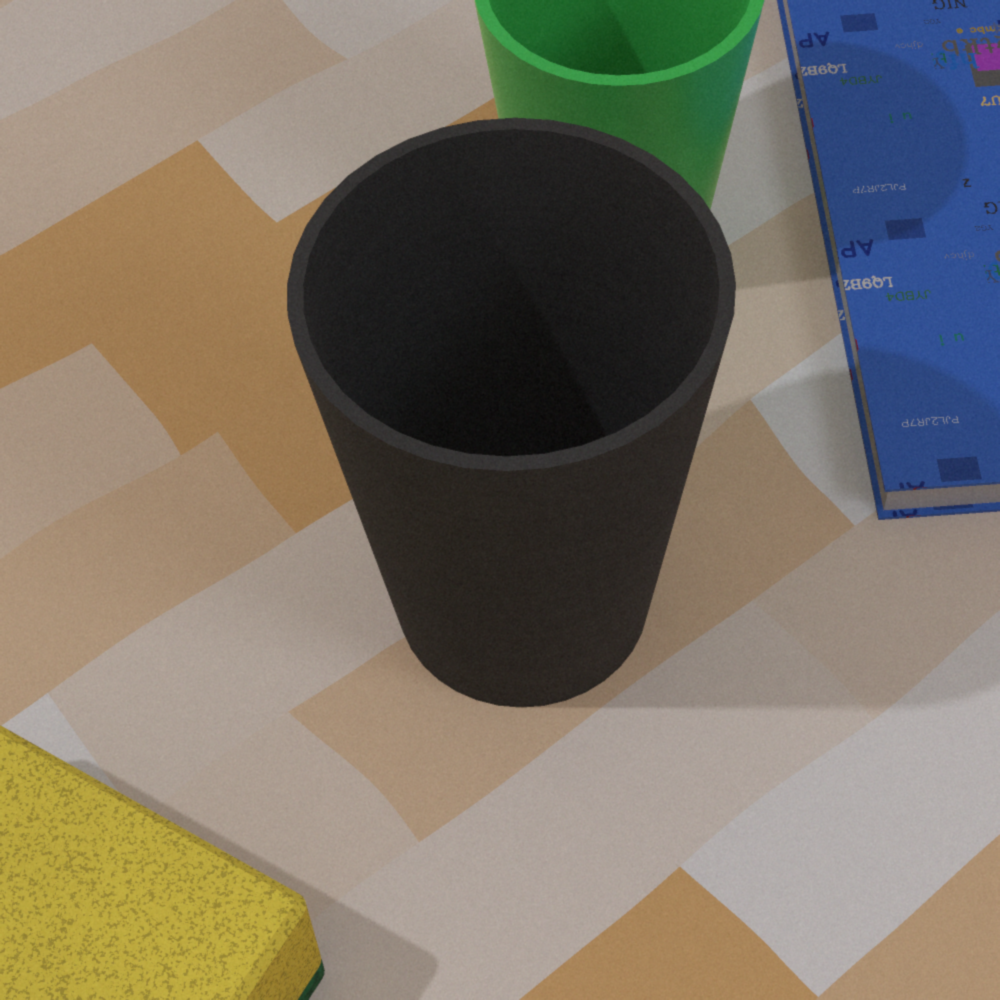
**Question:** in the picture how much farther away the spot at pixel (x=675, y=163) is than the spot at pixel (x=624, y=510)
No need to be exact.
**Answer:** 86 mm

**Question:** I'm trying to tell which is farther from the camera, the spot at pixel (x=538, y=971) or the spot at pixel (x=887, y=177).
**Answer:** the spot at pixel (x=887, y=177)

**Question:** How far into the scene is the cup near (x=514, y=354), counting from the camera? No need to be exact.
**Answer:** 450 mm

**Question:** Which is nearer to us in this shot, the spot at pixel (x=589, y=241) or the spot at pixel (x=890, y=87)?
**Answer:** the spot at pixel (x=589, y=241)

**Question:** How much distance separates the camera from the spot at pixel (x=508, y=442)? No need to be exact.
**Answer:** 473 mm

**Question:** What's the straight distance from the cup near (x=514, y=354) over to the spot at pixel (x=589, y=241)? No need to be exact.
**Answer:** 40 mm

